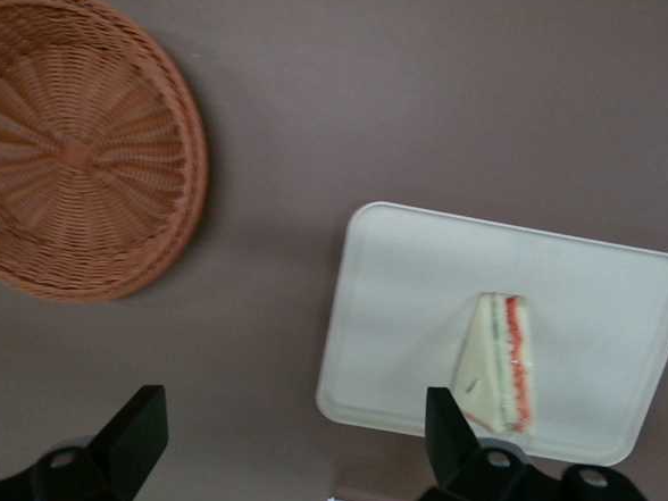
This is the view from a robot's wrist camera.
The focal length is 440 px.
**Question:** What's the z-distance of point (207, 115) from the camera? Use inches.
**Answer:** 17.9 in

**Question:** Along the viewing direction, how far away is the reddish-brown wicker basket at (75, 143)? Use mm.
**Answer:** 453 mm

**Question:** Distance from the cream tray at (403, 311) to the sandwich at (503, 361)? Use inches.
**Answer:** 4.5 in

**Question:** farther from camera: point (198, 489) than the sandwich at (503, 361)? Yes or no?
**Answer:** yes

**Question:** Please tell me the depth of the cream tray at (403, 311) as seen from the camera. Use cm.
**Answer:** 49.6 cm

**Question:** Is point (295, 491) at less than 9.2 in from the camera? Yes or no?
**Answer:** no

